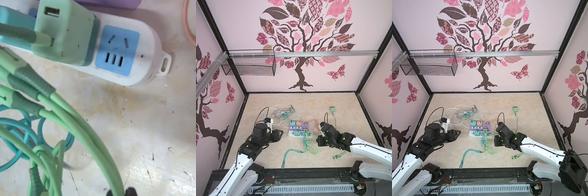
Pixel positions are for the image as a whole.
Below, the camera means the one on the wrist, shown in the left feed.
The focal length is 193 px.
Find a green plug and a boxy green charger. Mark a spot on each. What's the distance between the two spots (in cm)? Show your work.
Green plug: pixel (35, 40), depth: about 11.9 cm
Boxy green charger: pixel (68, 29), depth: about 13.0 cm
Difference across the image: about 2.0 cm
Depth difference = 13.0 - 11.9 = 1.1 cm
Total distance = sqrt(difference across the image^2 + depth difference^2) = sqrt(2.0^2 + 1.1^2) = 2.3 cm
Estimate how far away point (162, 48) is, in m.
0.173
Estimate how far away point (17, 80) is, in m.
0.092
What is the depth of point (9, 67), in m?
0.090
